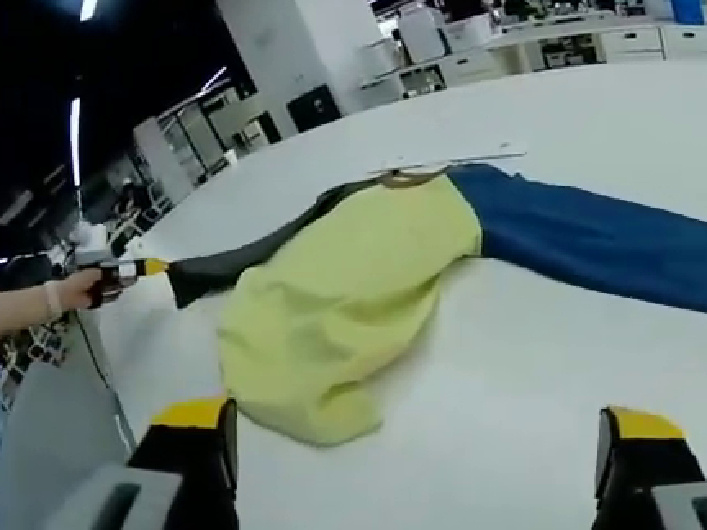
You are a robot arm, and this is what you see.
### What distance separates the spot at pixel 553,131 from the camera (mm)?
429

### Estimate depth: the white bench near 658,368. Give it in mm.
138

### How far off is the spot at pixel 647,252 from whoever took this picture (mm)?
198

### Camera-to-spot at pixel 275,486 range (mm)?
214

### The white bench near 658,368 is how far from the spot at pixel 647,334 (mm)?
28

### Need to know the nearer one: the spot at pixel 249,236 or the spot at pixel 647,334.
spot at pixel 647,334

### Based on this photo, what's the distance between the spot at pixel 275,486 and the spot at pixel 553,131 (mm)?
557

